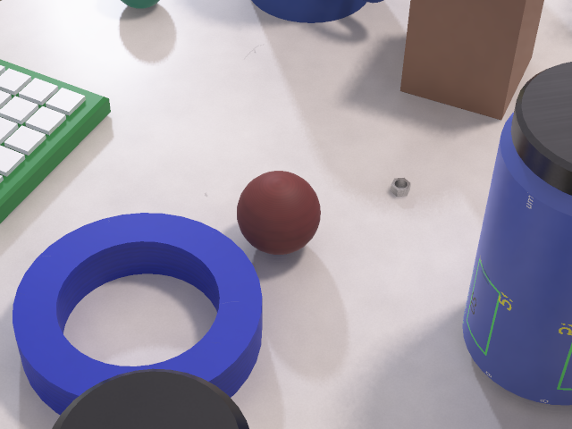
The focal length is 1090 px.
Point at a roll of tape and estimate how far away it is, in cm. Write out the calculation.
Position in the image: (127, 256)
Edge pixels: (12, 323), (261, 297)
Size in the image = sqrt((261 - 12)^2 + (323 - 297)^2) = 250 px
Real size: about 11.5 cm
Depth = focal length * real size / size in the image = 1090 * 11.5 / 250 = 50.1 cm
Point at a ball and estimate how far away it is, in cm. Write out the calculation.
Position in the image: (278, 213)
Edge pixels: (237, 212), (320, 212)
Size in the image = 320 - 237 = 83 px
Real size: about 4.2 cm
Depth = focal length * real size / size in the image = 1090 * 4.2 / 83 = 55.2 cm
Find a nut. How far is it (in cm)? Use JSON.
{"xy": [400, 183], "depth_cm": 59.9}
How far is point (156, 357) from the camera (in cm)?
51.6
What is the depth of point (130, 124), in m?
0.634
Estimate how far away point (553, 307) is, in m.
0.449
